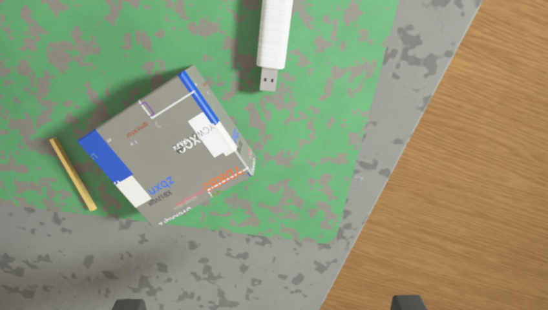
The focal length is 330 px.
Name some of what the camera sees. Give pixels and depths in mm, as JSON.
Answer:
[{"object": "box", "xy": [171, 149], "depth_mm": 166}, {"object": "plug", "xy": [273, 40], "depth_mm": 160}]

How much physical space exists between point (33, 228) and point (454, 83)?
120.8 cm

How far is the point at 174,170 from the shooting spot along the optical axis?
0.171m

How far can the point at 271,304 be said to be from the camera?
0.803 feet

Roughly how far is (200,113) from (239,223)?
0.085m

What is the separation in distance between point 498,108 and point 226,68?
4.130 feet

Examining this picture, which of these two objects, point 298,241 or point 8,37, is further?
point 298,241

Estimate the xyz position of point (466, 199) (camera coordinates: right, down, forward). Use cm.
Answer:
(74.1, 17.3, 128.6)

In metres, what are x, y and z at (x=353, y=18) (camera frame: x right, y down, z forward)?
(0.040, -0.068, 0.167)

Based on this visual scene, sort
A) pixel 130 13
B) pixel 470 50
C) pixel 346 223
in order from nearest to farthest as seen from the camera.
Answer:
pixel 130 13
pixel 346 223
pixel 470 50

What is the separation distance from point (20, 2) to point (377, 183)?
21.4 cm

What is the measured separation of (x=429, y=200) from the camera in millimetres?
1287

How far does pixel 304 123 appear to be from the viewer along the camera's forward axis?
18.8 centimetres

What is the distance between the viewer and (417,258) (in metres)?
1.395

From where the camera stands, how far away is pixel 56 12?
0.546 feet

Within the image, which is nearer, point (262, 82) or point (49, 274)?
point (262, 82)

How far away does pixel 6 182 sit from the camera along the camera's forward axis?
20.4 centimetres

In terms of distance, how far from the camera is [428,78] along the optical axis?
181 millimetres
